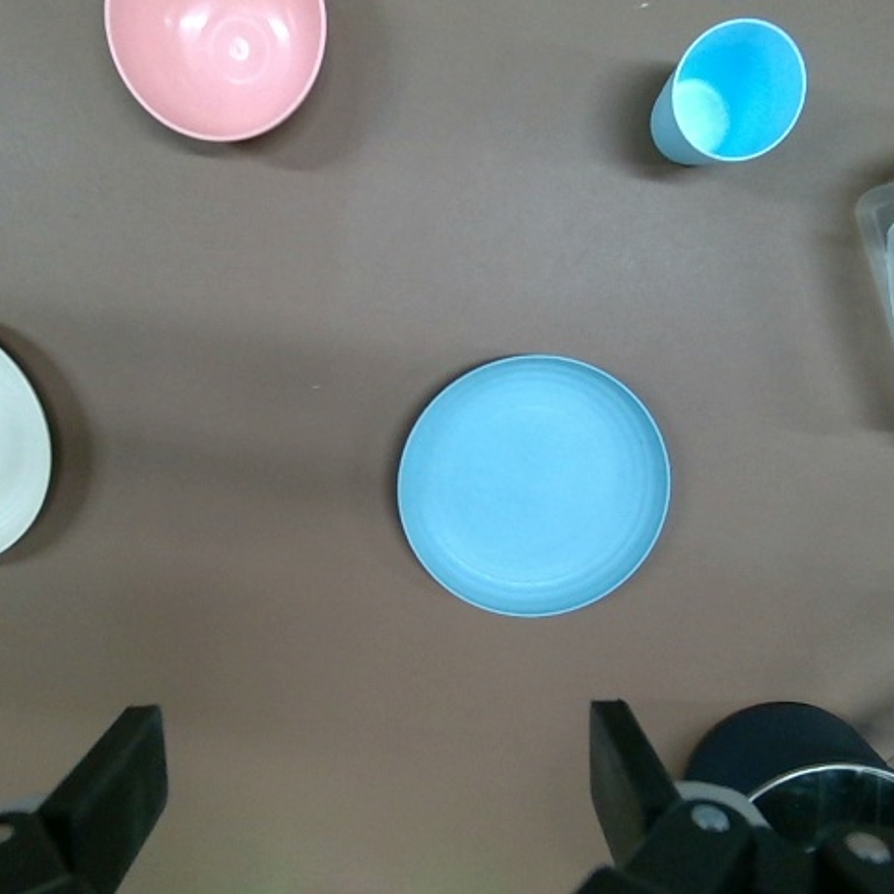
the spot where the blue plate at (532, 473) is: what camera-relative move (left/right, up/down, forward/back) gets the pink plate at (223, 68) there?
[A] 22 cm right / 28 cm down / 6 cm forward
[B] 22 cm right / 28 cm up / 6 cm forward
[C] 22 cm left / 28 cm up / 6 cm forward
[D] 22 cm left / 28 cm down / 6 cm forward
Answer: [A] 22 cm right / 28 cm down / 6 cm forward
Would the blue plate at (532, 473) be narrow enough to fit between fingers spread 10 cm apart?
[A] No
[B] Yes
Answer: [A] No
